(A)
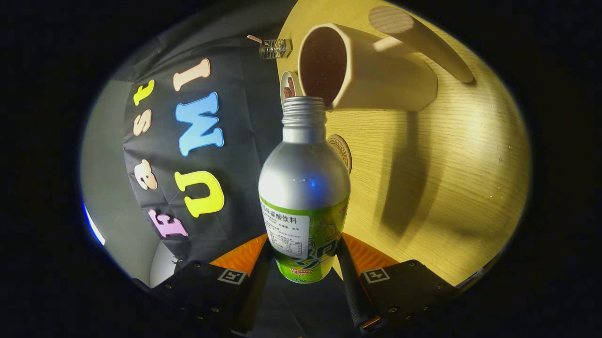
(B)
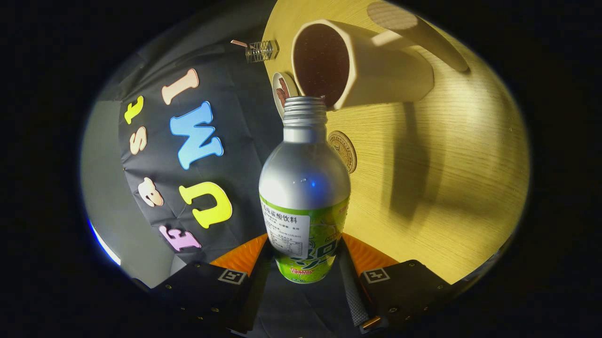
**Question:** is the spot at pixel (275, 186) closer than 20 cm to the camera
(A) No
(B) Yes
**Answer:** (B) Yes

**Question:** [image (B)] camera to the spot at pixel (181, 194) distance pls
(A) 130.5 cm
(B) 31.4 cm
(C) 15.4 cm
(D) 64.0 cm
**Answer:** (D) 64.0 cm

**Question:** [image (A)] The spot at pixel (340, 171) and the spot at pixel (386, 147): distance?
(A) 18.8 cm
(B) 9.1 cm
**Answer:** (A) 18.8 cm

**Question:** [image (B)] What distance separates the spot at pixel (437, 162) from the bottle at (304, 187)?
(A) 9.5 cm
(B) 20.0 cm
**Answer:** (B) 20.0 cm

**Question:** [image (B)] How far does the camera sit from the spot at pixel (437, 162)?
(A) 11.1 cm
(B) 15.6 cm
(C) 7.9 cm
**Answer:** (B) 15.6 cm

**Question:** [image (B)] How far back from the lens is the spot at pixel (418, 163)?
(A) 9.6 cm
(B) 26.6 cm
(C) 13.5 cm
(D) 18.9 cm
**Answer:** (D) 18.9 cm

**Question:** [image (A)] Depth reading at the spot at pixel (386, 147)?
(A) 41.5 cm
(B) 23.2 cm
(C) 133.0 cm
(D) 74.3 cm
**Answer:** (B) 23.2 cm

